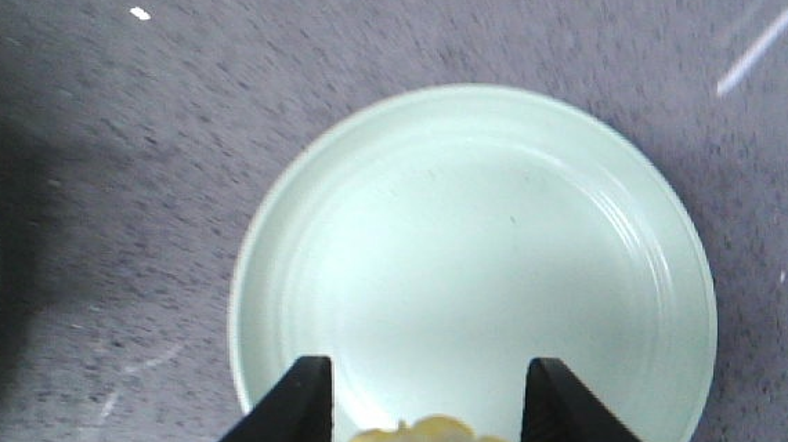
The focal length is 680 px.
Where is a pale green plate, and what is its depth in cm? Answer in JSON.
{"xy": [465, 231], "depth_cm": 31.0}
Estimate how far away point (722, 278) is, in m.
0.319
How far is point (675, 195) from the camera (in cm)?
29.4
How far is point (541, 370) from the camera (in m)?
0.112
